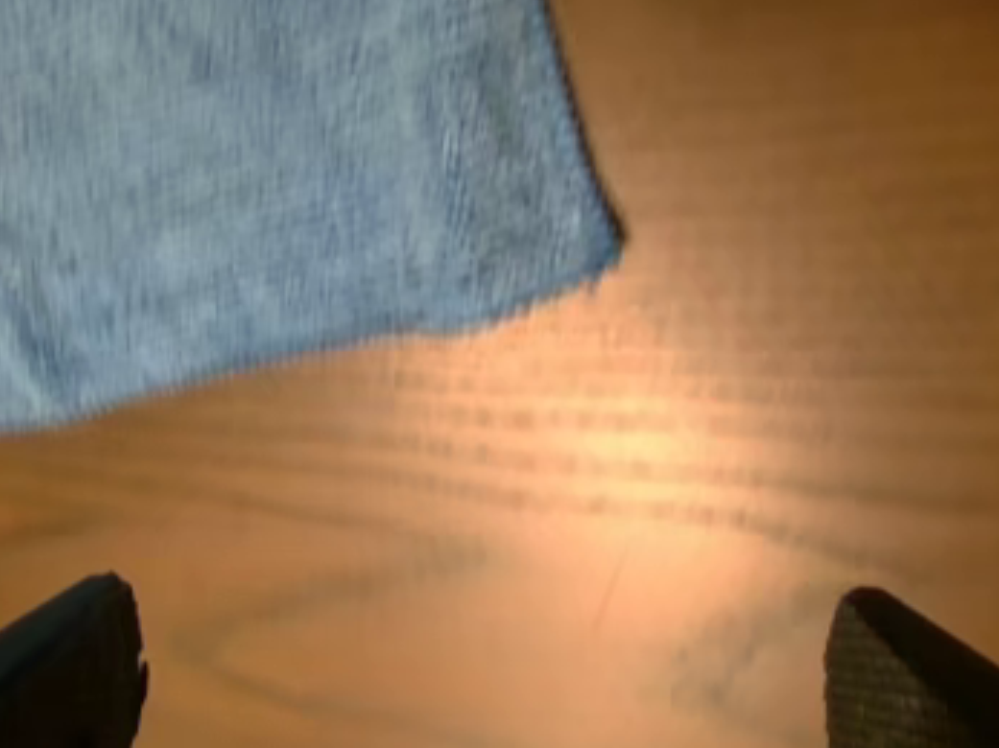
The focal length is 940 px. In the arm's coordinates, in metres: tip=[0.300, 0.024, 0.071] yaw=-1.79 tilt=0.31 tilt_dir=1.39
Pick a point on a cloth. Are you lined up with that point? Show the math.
Cloth: pixel (67, 102)
Spot straight below the gripper: (624, 320)
Error right in the image ≈ -0.115 m
Error up in the image ≈ 0.030 m
Image right, in the arm's axes = (cos(yaw), sin(yaw)) = (cos(-1.79), sin(-1.79)) = (-0.217, -0.976)
Image up, in the arm's axes = (-sin(yaw), cos(yaw)) = (0.976, -0.217)
Move = error right × image right + error up × image up = -0.115 × (-0.217, -0.976) + 0.030 × (0.976, -0.217) = (0.054, 0.106) m
Target = tip + move = (0.300, 0.024) + (0.054, 0.106) = (0.354, 0.130) m
Distance to move = √(0.054² + 0.106²) = 0.119 m
Lined up (within 0.02 m)? 0.119 ≥ 0.02, so no
